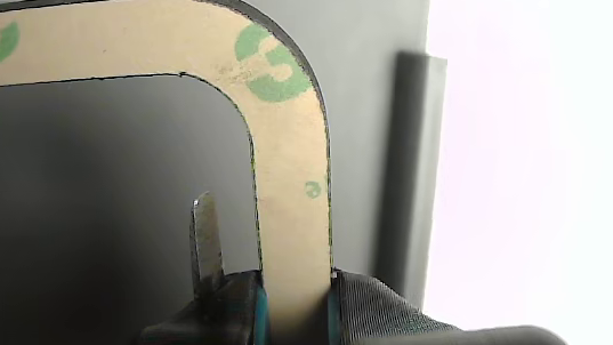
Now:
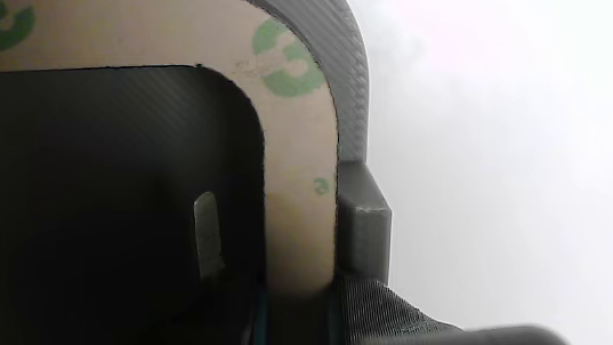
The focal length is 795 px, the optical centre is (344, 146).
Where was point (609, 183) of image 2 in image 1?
[581, 135]
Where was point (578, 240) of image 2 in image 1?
[559, 178]
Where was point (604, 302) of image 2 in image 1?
[581, 233]
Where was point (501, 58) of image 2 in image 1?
[503, 35]
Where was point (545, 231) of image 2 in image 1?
[534, 167]
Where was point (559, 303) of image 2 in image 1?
[547, 229]
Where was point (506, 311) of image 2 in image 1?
[506, 231]
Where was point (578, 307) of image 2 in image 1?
[561, 235]
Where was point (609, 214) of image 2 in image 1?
[582, 159]
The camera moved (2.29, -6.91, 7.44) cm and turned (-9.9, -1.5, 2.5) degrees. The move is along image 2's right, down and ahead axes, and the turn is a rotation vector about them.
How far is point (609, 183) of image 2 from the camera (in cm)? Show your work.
In image 1: (581, 135)
Lens distortion: too large to triangulate
Depth by eye ≈ 21.2 cm
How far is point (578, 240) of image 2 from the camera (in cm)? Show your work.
In image 1: (559, 178)
Lens distortion: too large to triangulate
Depth by eye ≈ 21.7 cm
